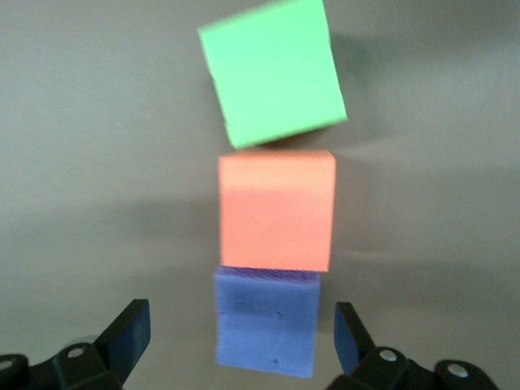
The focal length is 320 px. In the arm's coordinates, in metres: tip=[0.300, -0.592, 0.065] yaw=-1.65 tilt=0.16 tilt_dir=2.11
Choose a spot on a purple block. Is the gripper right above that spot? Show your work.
Purple block: at (266, 323)
Going straight down, the gripper lands at: (247, 304)
Offset right in the picture ≈ 0.011 m
Offset up in the picture ≈ -0.011 m
Picture right, in the arm's axes = (cos(yaw), sin(yaw)) = (cos(-1.65), sin(-1.65)) = (-0.079, -0.997)
Picture up, in the arm's axes = (-sin(yaw), cos(yaw)) = (0.997, -0.079)
Move = offset right × picture right + offset up × picture up = 0.011 × (-0.079, -0.997) + (-0.011) × (0.997, -0.079) = (-0.012, -0.010) m
New position = tip + move = (0.300, -0.592) + (-0.012, -0.010) = (0.288, -0.602) m
Length of the move = √((-0.012)² + (-0.010)²) = 0.016 m
Lined up (within 0.02 m)? 0.016 < 0.02, so yes
